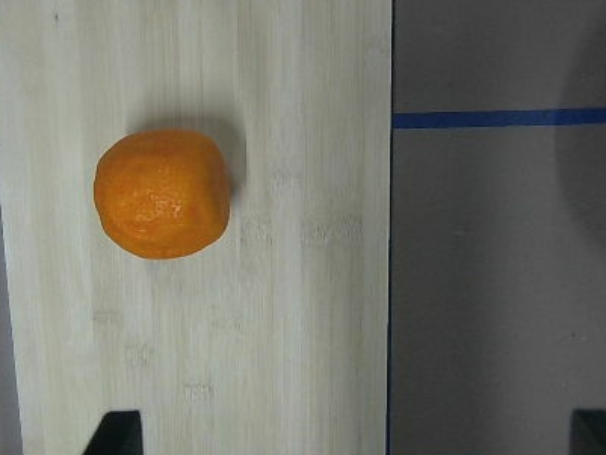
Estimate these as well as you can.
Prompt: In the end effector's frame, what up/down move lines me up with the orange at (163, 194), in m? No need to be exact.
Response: Up: 0.03 m.

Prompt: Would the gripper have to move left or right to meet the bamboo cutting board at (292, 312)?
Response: Left.

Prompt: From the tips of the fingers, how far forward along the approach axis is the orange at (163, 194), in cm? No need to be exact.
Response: 21 cm.

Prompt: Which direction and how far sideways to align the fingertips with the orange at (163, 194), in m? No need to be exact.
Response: Left: 0.08 m.

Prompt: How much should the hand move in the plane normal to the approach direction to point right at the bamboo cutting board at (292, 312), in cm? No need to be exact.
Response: Left: 1 cm / down: 6 cm.

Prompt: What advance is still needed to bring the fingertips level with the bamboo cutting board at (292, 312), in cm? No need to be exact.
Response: 28 cm.

